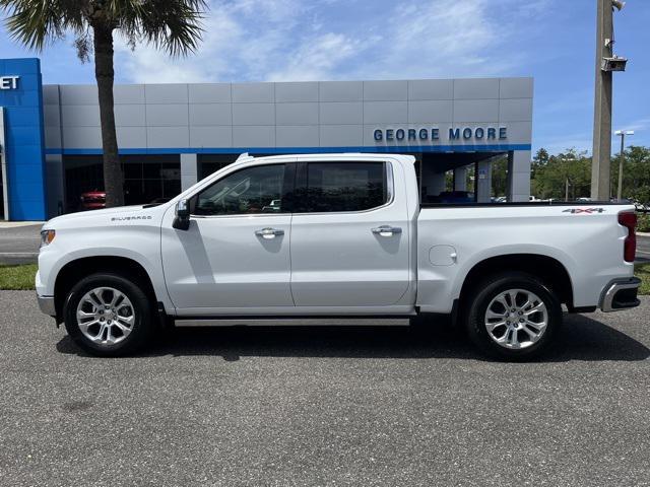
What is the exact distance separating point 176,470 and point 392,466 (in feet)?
4.20

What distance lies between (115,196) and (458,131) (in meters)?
19.9

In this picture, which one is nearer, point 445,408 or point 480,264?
point 445,408

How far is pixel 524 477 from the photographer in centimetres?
309

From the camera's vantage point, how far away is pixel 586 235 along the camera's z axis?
16.3 feet

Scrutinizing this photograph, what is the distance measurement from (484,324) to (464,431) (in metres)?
1.59

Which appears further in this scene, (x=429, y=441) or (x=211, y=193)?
(x=211, y=193)

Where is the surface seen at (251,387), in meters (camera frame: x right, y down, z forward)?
(-0.62, 1.21, 4.56)

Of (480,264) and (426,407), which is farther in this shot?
(480,264)

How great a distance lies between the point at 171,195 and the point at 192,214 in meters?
30.9

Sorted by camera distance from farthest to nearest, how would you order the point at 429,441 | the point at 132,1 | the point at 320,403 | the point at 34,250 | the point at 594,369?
the point at 34,250
the point at 132,1
the point at 594,369
the point at 320,403
the point at 429,441

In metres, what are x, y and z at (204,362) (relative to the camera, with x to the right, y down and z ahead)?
(-1.16, 1.15, 5.20)

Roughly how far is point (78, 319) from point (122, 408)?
1.54m

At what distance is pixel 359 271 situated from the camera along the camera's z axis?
5.09 meters

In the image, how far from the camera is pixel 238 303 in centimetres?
520

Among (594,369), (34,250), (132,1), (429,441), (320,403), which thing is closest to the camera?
(429,441)

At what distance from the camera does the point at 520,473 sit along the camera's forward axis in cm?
314

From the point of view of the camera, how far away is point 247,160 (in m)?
5.35

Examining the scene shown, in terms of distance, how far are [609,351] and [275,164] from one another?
3.87 meters

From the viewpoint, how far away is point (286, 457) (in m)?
3.35

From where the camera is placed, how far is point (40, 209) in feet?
95.3

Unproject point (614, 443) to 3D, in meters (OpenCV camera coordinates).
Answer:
(1.87, 1.30, 3.50)

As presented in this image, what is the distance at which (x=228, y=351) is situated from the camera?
5566 millimetres
